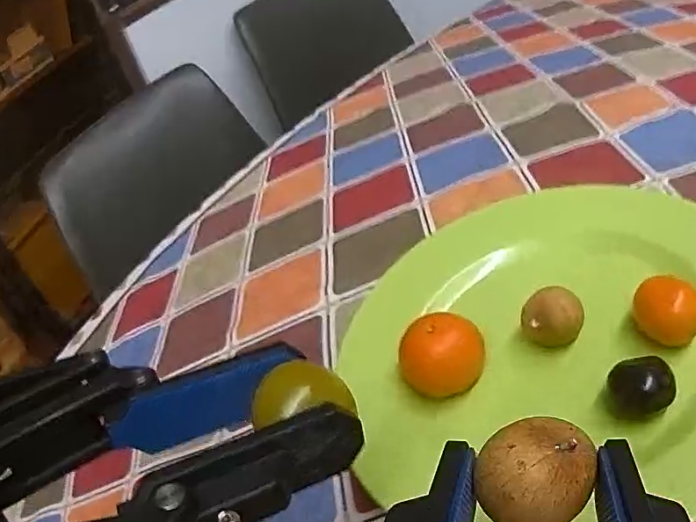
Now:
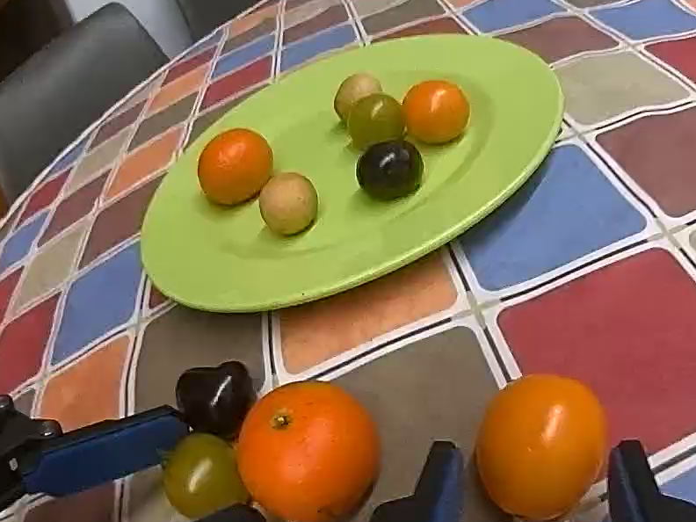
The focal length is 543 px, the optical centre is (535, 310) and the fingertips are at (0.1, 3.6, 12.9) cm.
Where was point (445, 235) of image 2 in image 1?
out of view
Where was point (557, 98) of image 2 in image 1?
out of view
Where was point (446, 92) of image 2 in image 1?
[684, 295]
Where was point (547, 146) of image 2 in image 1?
out of view
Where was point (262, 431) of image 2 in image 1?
out of view
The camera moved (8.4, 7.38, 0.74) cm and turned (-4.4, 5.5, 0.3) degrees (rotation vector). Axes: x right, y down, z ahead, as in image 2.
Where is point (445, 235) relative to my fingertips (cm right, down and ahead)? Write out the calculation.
Match in image 1: out of view, so can't triangulate
Estimated depth ≈ 18.1 cm
Right of the camera = (x - centre x) * depth / focal length = (445 - 535) * 18.1 / 543 = -3.0 cm
Down from the camera = (y - centre y) * depth / focal length = (235 - 310) * 18.1 / 543 = -2.5 cm
From the fingertips = (right, down, depth) - fingertips = (-3.0, -2.5, 18.1) - (0.1, 3.6, 12.9) = (-3.1, -6.1, 5.2) cm
Would the fingertips close on that exact spot? no
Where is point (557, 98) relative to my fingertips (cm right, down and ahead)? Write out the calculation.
Match in image 1: out of view, so can't triangulate
Estimated depth ≈ 23.0 cm
Right of the camera ≈ 1.0 cm
Down from the camera ≈ -9.5 cm
From the fingertips = (right, down, depth) - fingertips = (1.0, -9.5, 23.0) - (0.1, 3.6, 12.9) = (0.9, -13.1, 10.1) cm
Would the fingertips close on that exact spot? no
